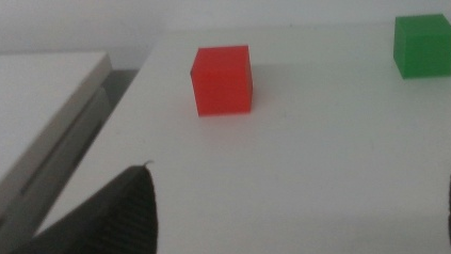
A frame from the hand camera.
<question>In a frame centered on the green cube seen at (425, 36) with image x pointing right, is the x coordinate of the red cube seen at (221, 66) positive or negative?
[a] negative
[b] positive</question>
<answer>[a] negative</answer>
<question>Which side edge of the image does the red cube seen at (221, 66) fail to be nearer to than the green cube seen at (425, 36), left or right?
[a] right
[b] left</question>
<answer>[a] right</answer>
